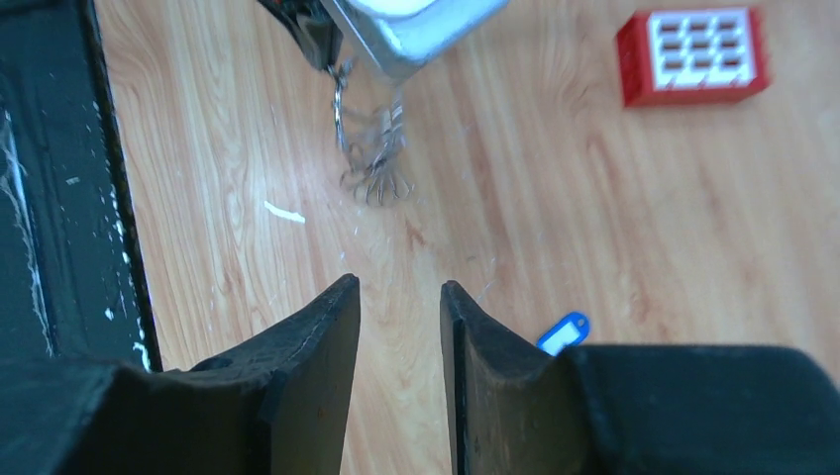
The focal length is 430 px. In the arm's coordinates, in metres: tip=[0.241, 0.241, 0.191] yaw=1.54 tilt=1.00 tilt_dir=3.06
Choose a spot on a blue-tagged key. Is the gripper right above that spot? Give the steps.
Blue-tagged key: pixel (562, 332)
Going straight down, the gripper lands at: (390, 287)
Offset right in the picture: about 0.128 m
Offset up in the picture: about -0.033 m
Picture right, in the arm's axes = (cos(yaw), sin(yaw)) = (cos(1.54), sin(1.54)) = (0.031, 1.000)
Picture up, in the arm's axes = (-sin(yaw), cos(yaw)) = (-1.000, 0.031)
Move = offset right * picture right + offset up * picture up = 0.128 * (0.031, 1.000) + (-0.033) * (-1.000, 0.031) = (0.037, 0.127) m
New position = tip + move = (0.241, 0.241) + (0.037, 0.127) = (0.278, 0.368) m
Distance to move = sqrt(0.037^2 + 0.127^2) = 0.132 m
Lined up (within 0.02 m)? 0.132 >= 0.02, so no
